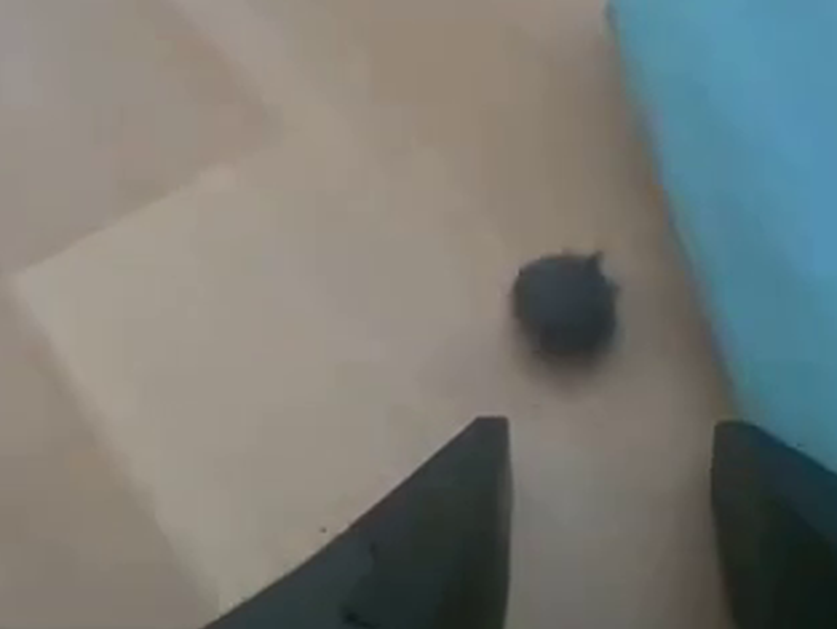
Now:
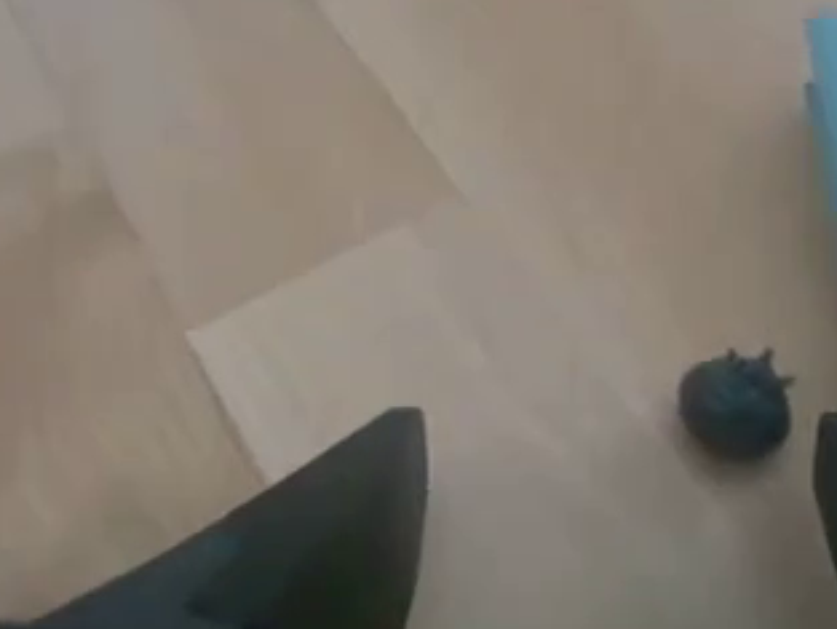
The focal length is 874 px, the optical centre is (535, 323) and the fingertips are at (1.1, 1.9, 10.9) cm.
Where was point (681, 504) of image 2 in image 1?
[521, 408]
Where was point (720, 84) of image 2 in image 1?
[529, 8]
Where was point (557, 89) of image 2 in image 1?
[374, 25]
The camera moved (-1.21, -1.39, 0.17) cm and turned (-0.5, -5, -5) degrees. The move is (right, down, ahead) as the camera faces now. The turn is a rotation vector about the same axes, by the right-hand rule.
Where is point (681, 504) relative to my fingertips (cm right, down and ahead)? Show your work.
Same point in image 1: (521, 408)
Lens distortion: small
With the camera's turn undone = (521, 408) rotated by (0.5, 5, 5) degrees = (590, 402)
Disparity in y = 402 − 504 = -102 px
Pixels from centre = 402 − 323 = 79 px
Depth = (focal length × move down − pixels from centre × move ahead) ÷ disparity = (874 × (-1.39) − 79 × 0.17) ÷ (-102) = (-1214.86 − 13.43) ÷ (-102) = -1228.29 ÷ (-102) = 12.0 cm
Right of the camera = (x − centre x) × depth ÷ focal length = (681 − 535) × 12.0 ÷ 874 = 2.0 cm
Down from the camera = (y − centre y) × depth ÷ focal length = (504 − 323) × 12.0 ÷ 874 = 2.5 cm
From the fingertips = (right, down, depth) − fingertips = (2.0, 2.5, 12.0) − (1.1, 1.9, 10.9) = (0.9, 0.6, 1.1) cm
Is that point where the fingertips would close? maybe
